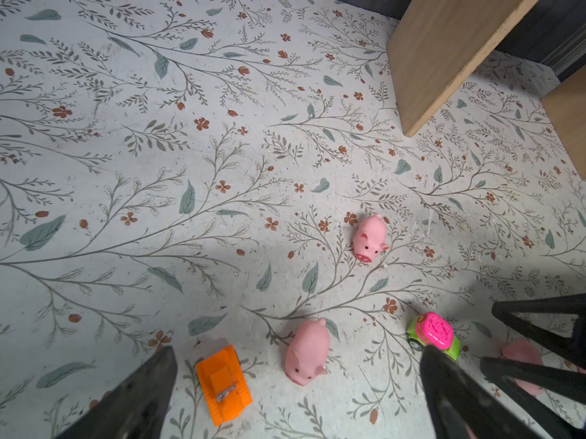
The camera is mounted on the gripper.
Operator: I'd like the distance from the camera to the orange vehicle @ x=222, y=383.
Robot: 16.5 centimeters
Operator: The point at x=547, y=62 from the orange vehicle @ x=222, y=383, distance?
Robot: 98.0 centimeters
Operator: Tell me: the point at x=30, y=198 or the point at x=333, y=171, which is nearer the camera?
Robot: the point at x=30, y=198
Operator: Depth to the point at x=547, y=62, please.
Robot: 63.2 centimeters
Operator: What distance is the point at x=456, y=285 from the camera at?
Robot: 28.5 centimeters
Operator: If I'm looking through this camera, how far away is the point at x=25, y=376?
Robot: 16.8 centimeters
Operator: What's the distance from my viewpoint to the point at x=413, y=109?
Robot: 35.2 centimeters
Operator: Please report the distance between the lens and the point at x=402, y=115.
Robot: 37.5 centimeters
